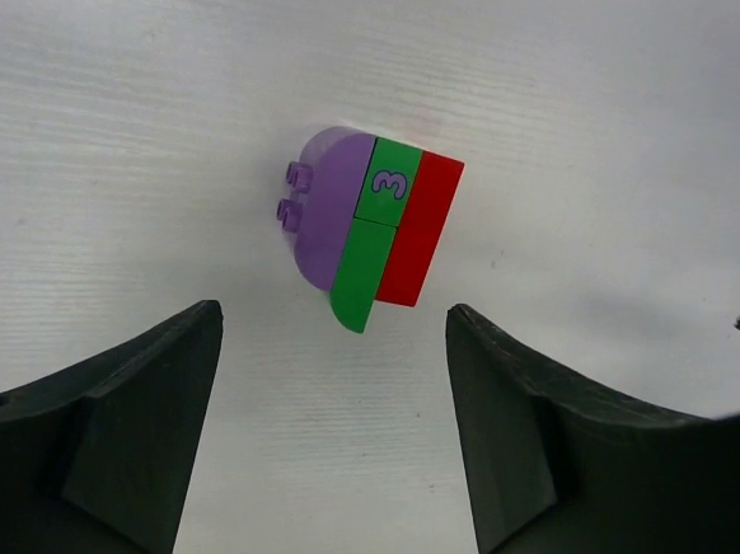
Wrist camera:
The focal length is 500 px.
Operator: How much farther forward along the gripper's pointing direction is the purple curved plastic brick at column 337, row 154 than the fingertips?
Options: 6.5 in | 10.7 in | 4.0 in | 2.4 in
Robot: 2.4 in
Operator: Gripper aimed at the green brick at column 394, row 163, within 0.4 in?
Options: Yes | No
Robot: No
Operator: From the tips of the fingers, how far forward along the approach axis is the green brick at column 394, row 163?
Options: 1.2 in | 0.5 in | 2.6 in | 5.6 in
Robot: 2.6 in
